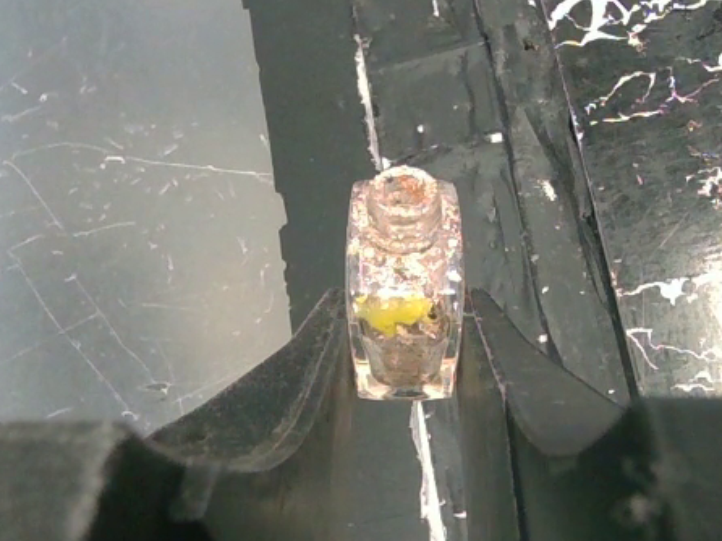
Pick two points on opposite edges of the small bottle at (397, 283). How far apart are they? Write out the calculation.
Real size ≈ 2.0 cm
Endpoints: (348, 283), (462, 283)
Size in pixels = 462 − 348 = 114 px
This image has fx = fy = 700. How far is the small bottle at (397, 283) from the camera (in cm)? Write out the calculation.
Distance from the camera = focal length × real size ÷ size in pixels = 700 × 2.0 ÷ 114 = 12.3 cm
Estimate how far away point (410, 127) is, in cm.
34.8
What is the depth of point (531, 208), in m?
0.331
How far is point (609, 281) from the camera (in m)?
0.317
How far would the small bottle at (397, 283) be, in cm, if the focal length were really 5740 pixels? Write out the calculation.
Distance from the camera = focal length × real size ÷ size in pixels = 5740 × 2.0 ÷ 114 = 100.7 cm
